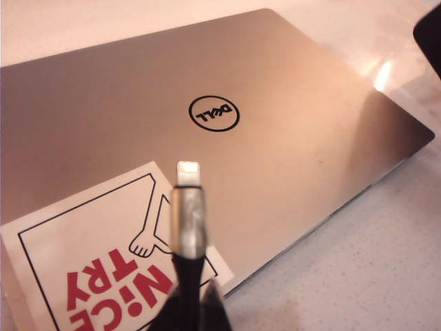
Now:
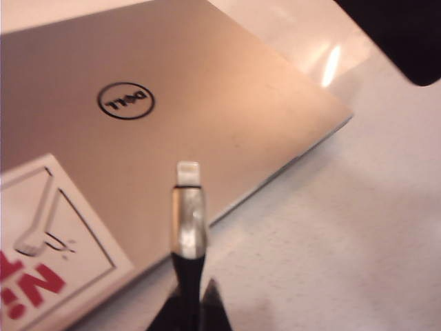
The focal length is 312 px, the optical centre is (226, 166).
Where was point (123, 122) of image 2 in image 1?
[213, 133]
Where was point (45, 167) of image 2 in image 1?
[149, 173]
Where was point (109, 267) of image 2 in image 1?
[213, 274]
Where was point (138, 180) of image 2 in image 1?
[232, 191]
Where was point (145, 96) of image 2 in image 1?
[231, 110]
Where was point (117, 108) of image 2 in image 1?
[206, 120]
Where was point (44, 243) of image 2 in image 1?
[154, 245]
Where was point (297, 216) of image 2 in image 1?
[379, 237]
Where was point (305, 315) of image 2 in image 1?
out of view
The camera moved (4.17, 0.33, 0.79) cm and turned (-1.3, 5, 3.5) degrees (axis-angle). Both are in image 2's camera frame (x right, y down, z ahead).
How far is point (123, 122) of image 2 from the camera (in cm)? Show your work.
Same point in image 1: (213, 133)
Lens distortion: small
Corrected for the turn = (213, 133) rotated by (1.3, -5, -3.5) degrees = (183, 127)
Shift in x = 183 - 123 = 60 px
Pixels from centre = 183 - 226 = -43 px
Depth = (focal length * move right - pixels from centre * move ahead) / shift = (312 * 4.17 - (-43) * 0.79) / 60 = (1301.04 - (-33.97)) / 60 = 1335.01 / 60 = 22.3 cm
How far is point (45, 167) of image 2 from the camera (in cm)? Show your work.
Same point in image 1: (149, 173)
Lens distortion: small
Corrected for the turn = (149, 173) rotated by (1.3, -5, -3.5) degrees = (120, 172)
Shift in x = 120 - 45 = 75 px
Pixels from centre = 120 - 226 = -106 px
Depth = (focal length * move right - pixels from centre * move ahead) / shift = (312 * 4.17 - (-106) * 0.79) / 75 = (1301.04 - (-83.74)) / 75 = 1384.78 / 75 = 18.5 cm
